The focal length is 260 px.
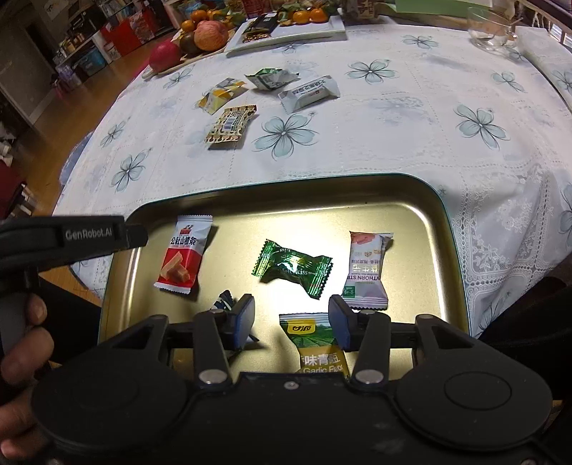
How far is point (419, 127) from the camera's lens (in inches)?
10.53

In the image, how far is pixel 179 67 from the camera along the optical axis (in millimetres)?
496

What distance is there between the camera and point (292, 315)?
7.28 inches

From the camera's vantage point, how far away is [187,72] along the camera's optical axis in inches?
18.58

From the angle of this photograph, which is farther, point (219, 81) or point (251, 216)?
point (219, 81)

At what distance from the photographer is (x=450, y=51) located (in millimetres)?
342

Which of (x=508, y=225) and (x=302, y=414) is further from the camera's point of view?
(x=508, y=225)

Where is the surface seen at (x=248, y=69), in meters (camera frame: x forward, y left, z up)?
(0.405, 0.078, 0.293)

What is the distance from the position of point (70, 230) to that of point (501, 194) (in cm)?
34.2

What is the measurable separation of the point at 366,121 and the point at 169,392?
1.030 ft

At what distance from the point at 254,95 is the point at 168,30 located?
2.63 m

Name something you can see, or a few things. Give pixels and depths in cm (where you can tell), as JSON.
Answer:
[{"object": "gold tin tray", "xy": [304, 191], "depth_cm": 23.1}, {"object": "red-white packet", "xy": [182, 254], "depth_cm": 23.4}, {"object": "white-pink packet", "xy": [366, 272], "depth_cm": 19.2}, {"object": "green pea packet", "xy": [315, 343], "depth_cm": 16.8}, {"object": "small dark wrapper", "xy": [225, 302]}, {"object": "green foil candy", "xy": [293, 268], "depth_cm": 20.8}]

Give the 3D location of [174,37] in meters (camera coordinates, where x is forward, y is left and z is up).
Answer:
(0.703, 0.429, 0.720)

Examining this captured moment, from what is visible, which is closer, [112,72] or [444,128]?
[444,128]

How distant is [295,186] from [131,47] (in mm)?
3164

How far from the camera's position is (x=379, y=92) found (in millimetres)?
309

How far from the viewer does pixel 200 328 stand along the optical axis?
82 mm

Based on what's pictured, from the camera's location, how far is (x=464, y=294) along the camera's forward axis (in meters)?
0.15
